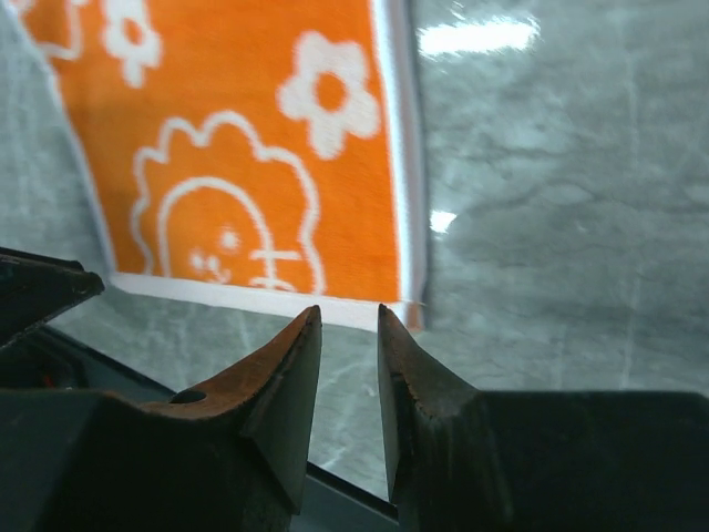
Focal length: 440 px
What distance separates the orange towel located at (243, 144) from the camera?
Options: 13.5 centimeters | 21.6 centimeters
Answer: 21.6 centimeters
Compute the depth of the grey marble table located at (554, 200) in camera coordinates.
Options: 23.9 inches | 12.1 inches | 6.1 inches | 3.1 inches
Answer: 6.1 inches
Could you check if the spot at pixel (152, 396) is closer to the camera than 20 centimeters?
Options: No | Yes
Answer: No
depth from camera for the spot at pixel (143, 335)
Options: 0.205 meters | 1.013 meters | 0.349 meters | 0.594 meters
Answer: 0.349 meters
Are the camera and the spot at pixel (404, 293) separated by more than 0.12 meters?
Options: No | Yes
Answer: Yes
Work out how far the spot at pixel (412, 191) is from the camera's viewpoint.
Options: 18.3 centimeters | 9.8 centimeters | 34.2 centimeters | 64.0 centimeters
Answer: 18.3 centimeters
